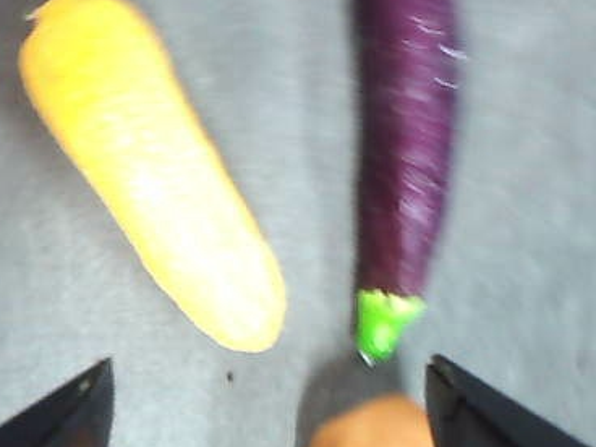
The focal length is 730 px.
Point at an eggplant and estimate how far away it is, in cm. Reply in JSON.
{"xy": [412, 55], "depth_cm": 28.2}
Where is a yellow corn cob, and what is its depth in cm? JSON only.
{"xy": [99, 78], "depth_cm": 22.8}
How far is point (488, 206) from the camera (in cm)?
34.4
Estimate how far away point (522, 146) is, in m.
0.351
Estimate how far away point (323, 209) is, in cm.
30.7
